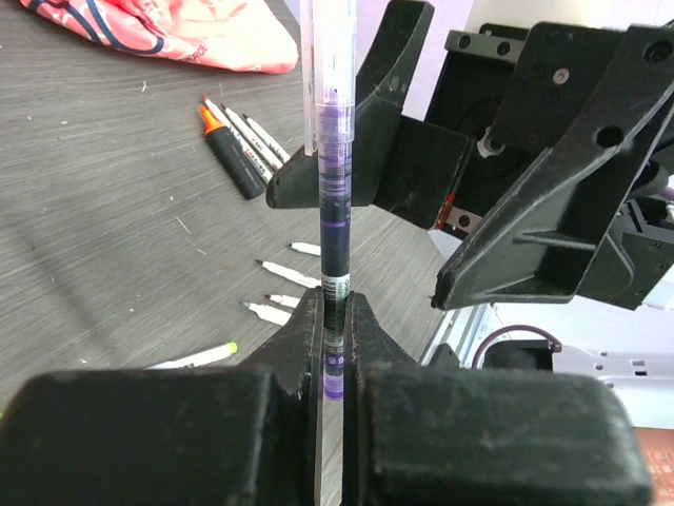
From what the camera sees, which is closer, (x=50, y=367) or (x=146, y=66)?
(x=50, y=367)

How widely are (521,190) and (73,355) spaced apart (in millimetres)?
263

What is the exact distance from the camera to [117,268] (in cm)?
28.9

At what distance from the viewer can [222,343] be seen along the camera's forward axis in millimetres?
324

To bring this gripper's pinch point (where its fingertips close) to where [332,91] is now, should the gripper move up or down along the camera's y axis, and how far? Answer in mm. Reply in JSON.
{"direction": "up", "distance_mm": 57}

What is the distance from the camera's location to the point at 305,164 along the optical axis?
0.170 metres

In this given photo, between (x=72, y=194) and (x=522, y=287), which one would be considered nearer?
(x=522, y=287)

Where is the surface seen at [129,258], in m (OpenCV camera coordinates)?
(-0.151, 0.003, 0.297)

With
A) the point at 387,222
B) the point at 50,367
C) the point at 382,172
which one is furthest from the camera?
the point at 387,222

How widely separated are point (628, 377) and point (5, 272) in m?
0.457

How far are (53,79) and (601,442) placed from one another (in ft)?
1.286

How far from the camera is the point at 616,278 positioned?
0.767 ft

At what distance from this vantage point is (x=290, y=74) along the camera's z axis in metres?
0.545

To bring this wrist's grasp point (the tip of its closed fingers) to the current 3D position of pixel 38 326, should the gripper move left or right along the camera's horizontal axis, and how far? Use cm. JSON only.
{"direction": "left", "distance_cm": 17.5}

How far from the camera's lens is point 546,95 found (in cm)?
16.8

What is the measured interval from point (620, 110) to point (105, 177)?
32.0 cm

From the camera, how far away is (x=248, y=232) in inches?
15.26

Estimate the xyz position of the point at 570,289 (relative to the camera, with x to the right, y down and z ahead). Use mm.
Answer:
(93, 14, 164)

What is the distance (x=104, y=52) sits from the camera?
350mm

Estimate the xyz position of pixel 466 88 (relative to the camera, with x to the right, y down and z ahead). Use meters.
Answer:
(0.063, -0.082, 0.202)

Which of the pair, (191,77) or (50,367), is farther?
(191,77)

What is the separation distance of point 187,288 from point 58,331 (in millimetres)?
93

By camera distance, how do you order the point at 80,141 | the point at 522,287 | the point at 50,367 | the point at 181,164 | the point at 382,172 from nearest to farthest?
1. the point at 522,287
2. the point at 382,172
3. the point at 50,367
4. the point at 80,141
5. the point at 181,164

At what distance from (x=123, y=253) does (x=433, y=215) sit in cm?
22.2

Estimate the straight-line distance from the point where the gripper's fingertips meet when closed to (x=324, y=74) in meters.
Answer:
0.078

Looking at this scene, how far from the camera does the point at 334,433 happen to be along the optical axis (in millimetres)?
368

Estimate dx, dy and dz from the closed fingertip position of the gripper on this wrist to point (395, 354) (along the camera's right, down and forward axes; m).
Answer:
(0.015, 0.005, -0.060)
